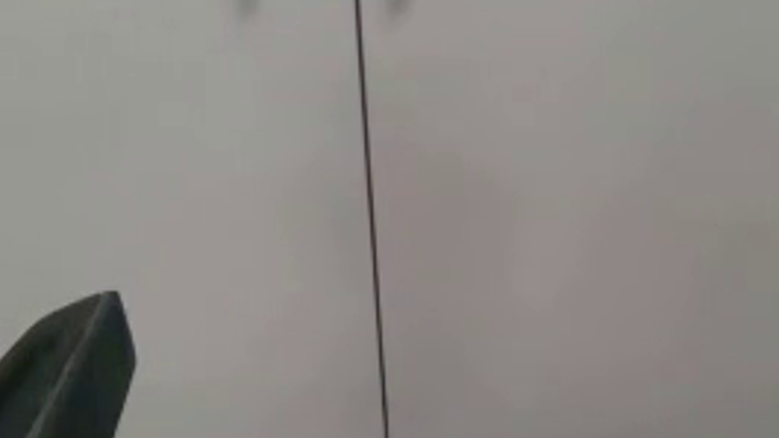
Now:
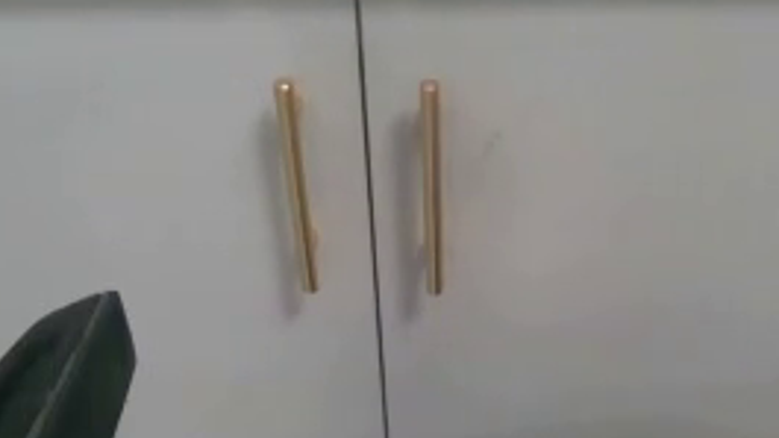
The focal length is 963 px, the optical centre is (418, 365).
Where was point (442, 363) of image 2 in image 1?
[439, 81]
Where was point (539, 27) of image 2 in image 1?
out of view
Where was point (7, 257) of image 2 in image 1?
out of view
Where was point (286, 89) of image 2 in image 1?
out of view
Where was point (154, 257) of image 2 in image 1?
out of view
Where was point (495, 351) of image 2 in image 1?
[506, 61]
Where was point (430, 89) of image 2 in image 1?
out of view
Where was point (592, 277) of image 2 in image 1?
out of view
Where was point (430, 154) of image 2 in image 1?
out of view
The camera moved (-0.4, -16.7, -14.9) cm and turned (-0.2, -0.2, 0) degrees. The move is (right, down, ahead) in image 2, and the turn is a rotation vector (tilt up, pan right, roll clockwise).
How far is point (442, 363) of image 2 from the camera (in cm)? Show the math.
Match in image 1: (439, 81)
Lens distortion: small
With the camera's turn undone = (439, 81) rotated by (0.2, 0.2, 0) degrees = (442, 77)
Disparity in y = 77 − 363 = -286 px
Pixels from centre = 77 − 365 = -288 px
Depth = (focal length × move down − pixels from centre × move ahead) ÷ disparity = (963 × (-16.7) − (-288) × (-14.9)) ÷ (-286) = (-16082.1 − 4291.2) ÷ (-286) = -20373.3 ÷ (-286) = 71.2 cm
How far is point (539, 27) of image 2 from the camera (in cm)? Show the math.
Match in image 1: out of view, so can't triangulate
Depth ≈ 52.5 cm
